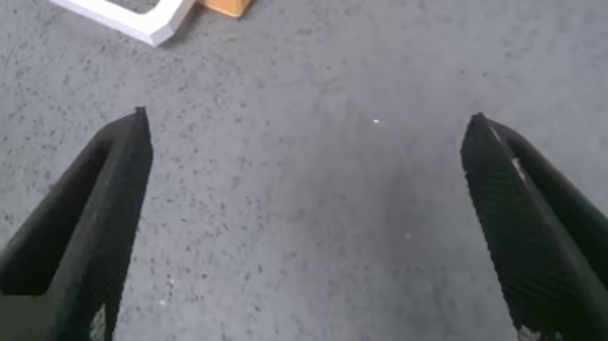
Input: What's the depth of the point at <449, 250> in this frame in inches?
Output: 13.6 in.
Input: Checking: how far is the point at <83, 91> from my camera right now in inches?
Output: 14.8 in.
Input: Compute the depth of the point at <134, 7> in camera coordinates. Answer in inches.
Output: 15.7 in.
